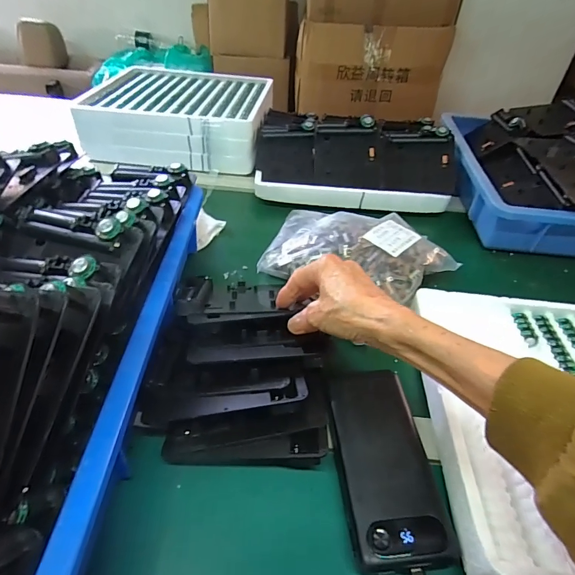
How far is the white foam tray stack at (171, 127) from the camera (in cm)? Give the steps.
Edges: (70, 109), (258, 127)
Real size ≈ 38.3 cm
Size in the image = √((258 - 70)² + (127 - 109)²) = 189 px
Focal length ≈ 380 px
Depth = focal length × real size / size in the image = 380 × 38.3 / 189 = 77.0 cm
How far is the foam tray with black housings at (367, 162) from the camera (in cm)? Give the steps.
Edges: (255, 155), (457, 170)
Real size ≈ 35.8 cm
Size in the image = √((457 - 255)² + (170 - 155)²) = 203 px
Depth = focal length × real size / size in the image = 380 × 35.8 / 203 = 67.0 cm
